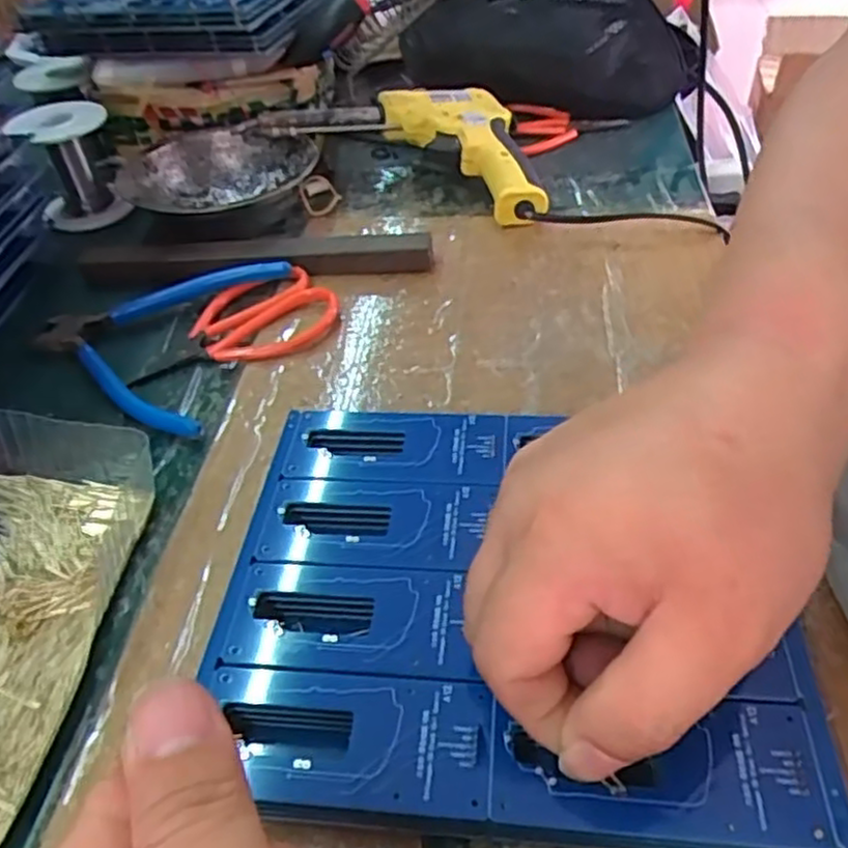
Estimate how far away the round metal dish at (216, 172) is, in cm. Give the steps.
Opposite edges: (116, 173), (312, 172)
True size across the view ≈ 13.3 cm
Apparent size = √((312 - 116)² + (173 - 172)²) = 196 px
Focal length ≈ 740 px
Depth = focal length × true size / apparent size = 740 × 13.3 / 196 = 50.2 cm
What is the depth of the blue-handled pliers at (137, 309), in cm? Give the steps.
Opposite edges: (267, 261), (168, 433)
True size across the view ≈ 10.8 cm
Apparent size = √((267 - 168)² + (433 - 261)²) = 198 px
Depth = focal length × true size / apparent size = 740 × 10.8 / 198 = 40.4 cm
